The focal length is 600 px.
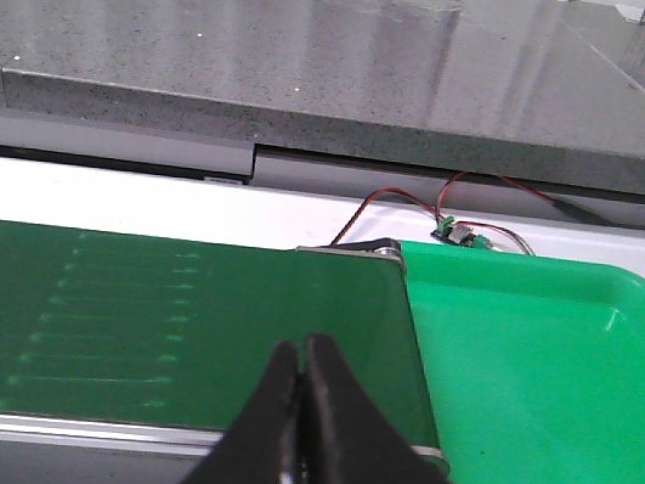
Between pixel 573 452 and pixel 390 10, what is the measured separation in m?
0.674

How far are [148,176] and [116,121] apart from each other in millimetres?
65

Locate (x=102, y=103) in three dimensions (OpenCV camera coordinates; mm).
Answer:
(-201, -126, 538)

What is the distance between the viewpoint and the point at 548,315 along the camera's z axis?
0.511 metres

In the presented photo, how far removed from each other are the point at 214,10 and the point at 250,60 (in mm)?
163

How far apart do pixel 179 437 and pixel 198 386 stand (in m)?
0.029

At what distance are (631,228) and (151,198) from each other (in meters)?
0.494

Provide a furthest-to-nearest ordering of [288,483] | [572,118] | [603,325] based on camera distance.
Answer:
[572,118], [603,325], [288,483]

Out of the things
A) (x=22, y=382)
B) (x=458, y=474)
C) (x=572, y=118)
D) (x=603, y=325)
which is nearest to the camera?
(x=22, y=382)

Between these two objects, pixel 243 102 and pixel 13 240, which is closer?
pixel 13 240

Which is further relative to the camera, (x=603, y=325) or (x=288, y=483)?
(x=603, y=325)

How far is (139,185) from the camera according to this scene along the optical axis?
574mm

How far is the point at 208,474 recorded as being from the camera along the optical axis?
71 mm

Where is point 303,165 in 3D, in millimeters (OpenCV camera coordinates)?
(-20, -76, 596)

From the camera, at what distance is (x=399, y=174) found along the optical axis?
603mm

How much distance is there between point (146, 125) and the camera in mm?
553

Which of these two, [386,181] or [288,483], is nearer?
[288,483]

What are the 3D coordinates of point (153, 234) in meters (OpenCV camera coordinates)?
(-0.148, -0.007, 0.519)

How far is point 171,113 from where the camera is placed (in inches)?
21.48

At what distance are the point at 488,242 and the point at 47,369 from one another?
15.72 inches

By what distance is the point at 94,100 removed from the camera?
535mm

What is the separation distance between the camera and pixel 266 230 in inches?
21.59

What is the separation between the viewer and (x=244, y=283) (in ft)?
1.260
